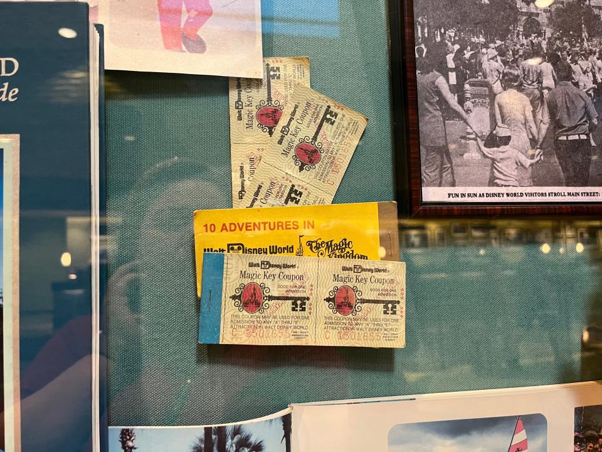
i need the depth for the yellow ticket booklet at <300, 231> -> 43.1 cm
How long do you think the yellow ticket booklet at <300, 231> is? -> 13.6 cm
